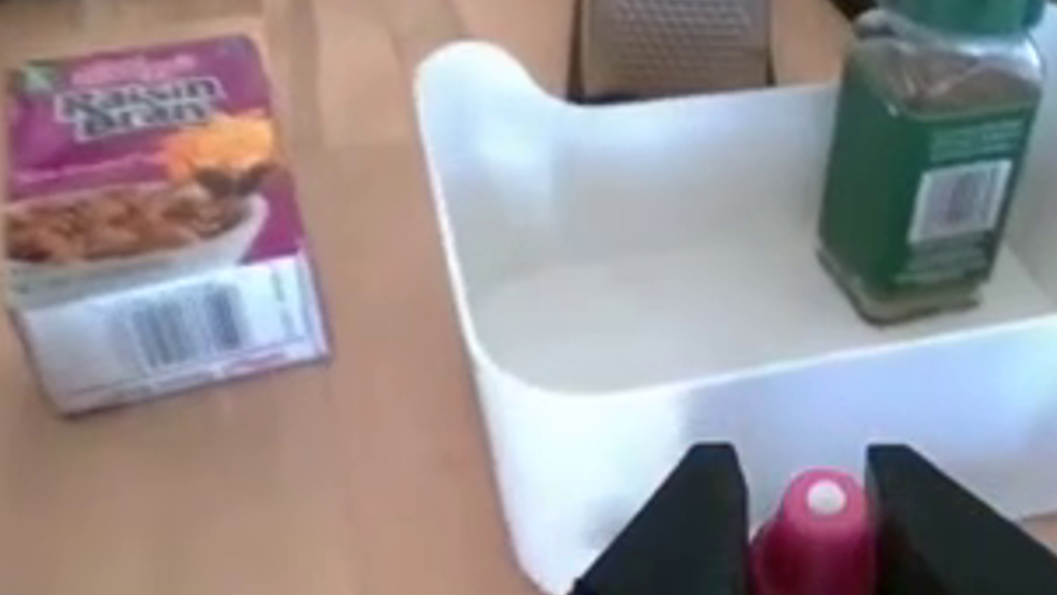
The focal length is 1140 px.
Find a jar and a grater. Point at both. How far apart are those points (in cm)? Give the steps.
Jar: at (943, 61), depth ≈ 29.1 cm
Grater: at (673, 19), depth ≈ 39.8 cm
Offset across the image ≈ 8.1 cm
Depth offset = 39.8 - 29.1 = 10.7 cm
Straight-line distance = √(offset across the image² + depth offset²) = √(8.1² + 10.7²) = 13.4 cm
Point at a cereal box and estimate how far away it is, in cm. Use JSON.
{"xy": [159, 260], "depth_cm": 29.3}
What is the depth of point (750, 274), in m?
0.358
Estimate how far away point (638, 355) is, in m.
0.331
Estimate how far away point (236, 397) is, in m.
0.313
